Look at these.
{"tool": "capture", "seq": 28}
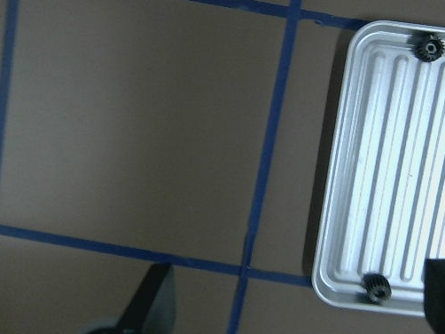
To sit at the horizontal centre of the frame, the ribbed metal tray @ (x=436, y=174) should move left.
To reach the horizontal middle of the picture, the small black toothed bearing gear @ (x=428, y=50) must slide left.
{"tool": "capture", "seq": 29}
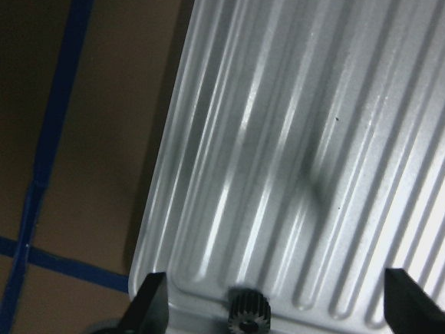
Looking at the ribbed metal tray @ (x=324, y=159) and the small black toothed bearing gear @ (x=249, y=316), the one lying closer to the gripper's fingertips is the small black toothed bearing gear.
